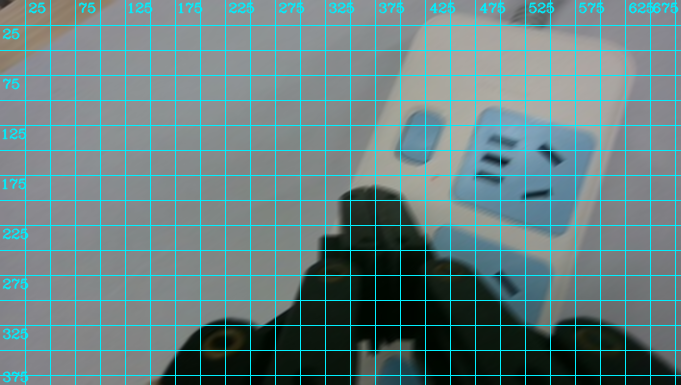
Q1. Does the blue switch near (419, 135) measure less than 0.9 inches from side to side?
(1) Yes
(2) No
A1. 1

